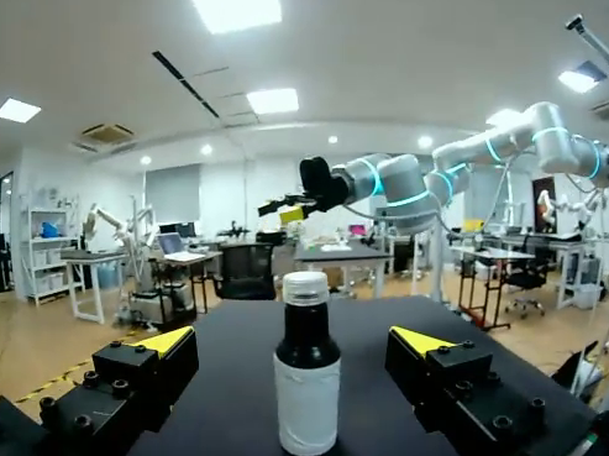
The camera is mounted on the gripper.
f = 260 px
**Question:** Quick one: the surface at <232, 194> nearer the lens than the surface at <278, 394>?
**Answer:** no

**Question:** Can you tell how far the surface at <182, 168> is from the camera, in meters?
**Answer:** ~4.05 m

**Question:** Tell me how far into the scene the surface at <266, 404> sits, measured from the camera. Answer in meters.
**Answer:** ~0.30 m

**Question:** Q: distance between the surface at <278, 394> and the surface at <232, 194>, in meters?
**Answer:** ~4.04 m

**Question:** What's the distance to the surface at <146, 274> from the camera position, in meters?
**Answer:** ~2.19 m

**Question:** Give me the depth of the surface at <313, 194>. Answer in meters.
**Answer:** ~0.52 m

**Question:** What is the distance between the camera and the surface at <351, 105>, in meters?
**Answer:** ~2.65 m

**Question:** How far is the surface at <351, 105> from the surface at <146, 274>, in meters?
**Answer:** ~2.79 m

